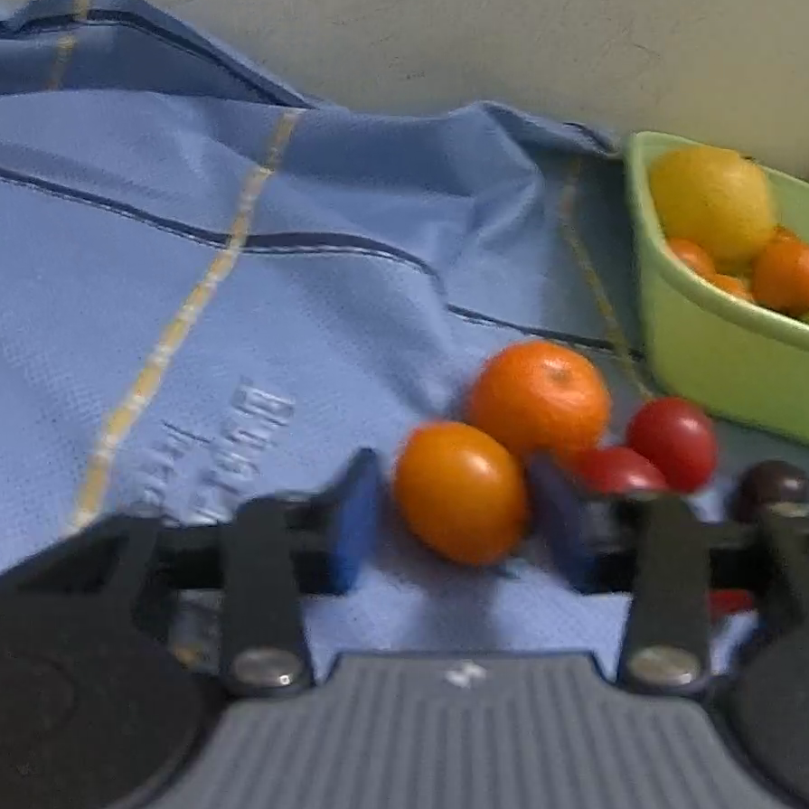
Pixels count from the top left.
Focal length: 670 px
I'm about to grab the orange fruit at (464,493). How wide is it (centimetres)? 3.4 centimetres, roughly.
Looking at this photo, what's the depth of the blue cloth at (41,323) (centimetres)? The depth is 16.9 centimetres.
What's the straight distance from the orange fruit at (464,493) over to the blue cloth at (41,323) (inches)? Around 5.2 inches, point to point.
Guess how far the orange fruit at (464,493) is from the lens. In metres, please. I'd say 0.143 metres.
